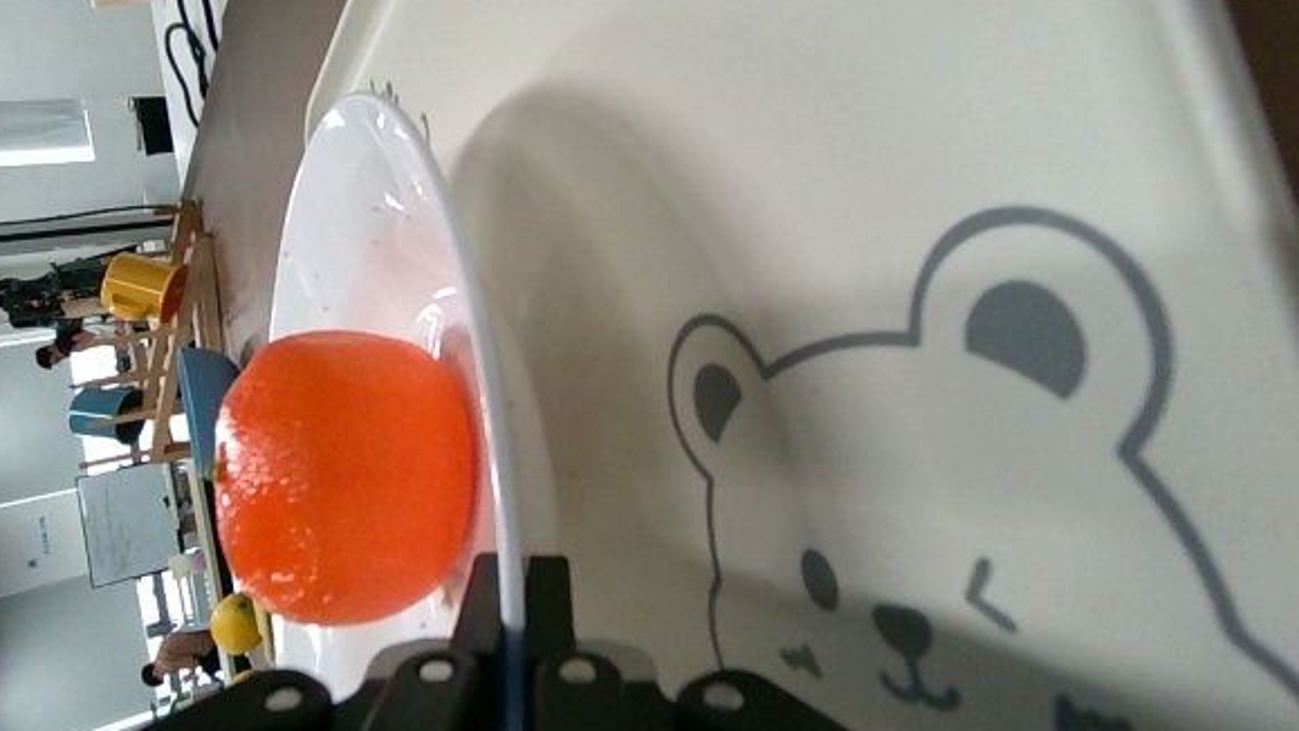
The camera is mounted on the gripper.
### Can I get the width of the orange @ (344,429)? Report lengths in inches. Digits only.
2.3

